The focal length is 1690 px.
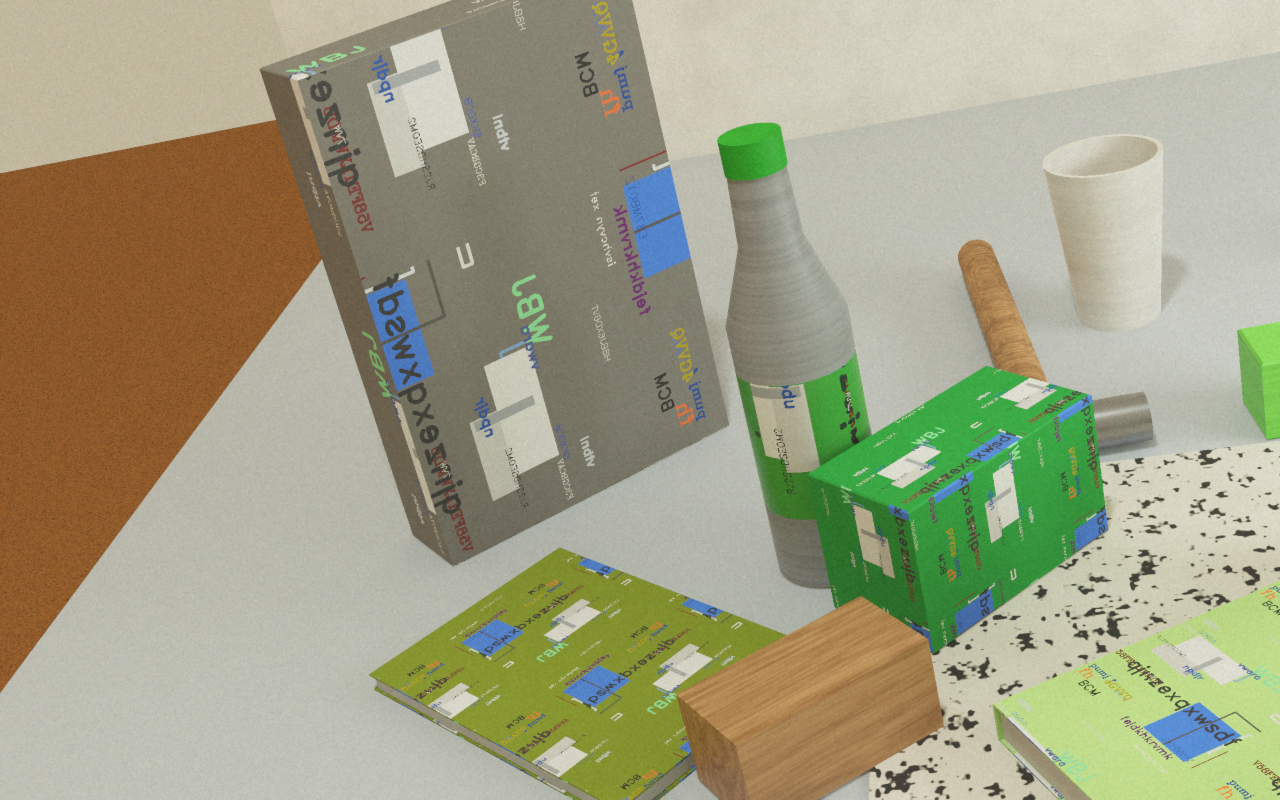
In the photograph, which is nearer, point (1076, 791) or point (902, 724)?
point (1076, 791)

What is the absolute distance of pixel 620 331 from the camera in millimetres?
977

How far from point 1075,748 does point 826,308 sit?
0.775 ft

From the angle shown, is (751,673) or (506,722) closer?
(751,673)

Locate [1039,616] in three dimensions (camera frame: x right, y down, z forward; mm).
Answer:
(187, 101, 789)

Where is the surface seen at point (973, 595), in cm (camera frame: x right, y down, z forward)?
(15.6, 9.1, 78.8)

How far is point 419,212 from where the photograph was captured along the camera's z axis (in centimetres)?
89.0

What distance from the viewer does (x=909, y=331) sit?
1.10 m

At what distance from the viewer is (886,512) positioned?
0.76 m

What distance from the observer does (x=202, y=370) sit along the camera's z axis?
353.2 centimetres

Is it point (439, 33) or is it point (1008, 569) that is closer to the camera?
point (1008, 569)

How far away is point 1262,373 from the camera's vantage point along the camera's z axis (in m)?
0.87

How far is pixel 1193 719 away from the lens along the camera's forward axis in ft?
2.20

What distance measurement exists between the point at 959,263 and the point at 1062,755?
528 mm

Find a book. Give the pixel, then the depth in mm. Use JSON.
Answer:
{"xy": [574, 676], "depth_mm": 816}

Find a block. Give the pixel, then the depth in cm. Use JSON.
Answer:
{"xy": [813, 707], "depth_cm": 69.3}

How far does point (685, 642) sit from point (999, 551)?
0.513ft

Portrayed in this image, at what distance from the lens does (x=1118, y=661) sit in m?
0.71

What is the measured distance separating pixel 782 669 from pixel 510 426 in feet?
0.95
